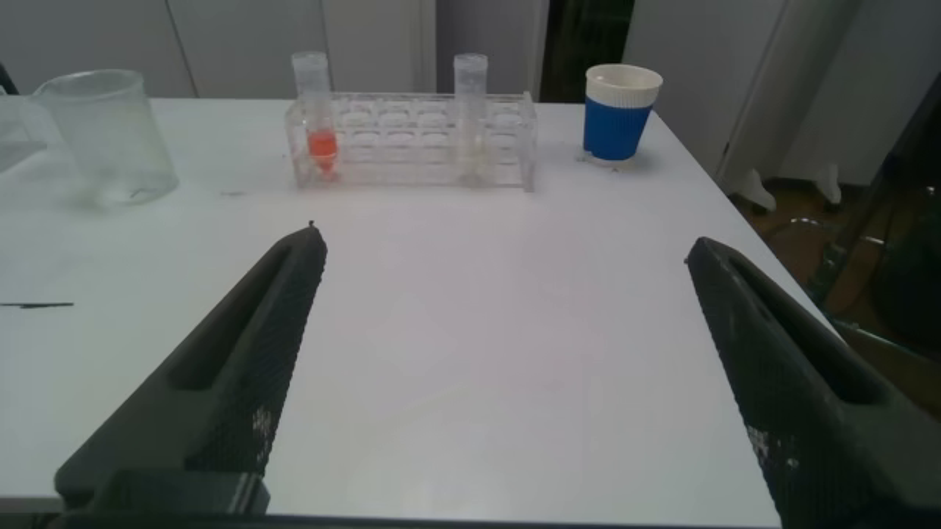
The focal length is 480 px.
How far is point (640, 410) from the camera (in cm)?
28.8
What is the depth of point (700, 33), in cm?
139.3
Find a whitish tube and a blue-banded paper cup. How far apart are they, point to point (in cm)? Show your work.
Whitish tube: pixel (471, 119), depth: about 45.9 cm
Blue-banded paper cup: pixel (621, 112), depth: about 48.3 cm
Gap in the image plane: about 15.3 cm
Depth gap = 48.3 - 45.9 = 2.4 cm
Distance = sqrt(gap in the image plane^2 + depth gap^2) = sqrt(15.3^2 + 2.4^2) = 15.5 cm
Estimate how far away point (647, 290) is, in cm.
37.0
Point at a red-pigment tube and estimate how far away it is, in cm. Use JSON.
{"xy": [313, 125], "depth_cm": 46.6}
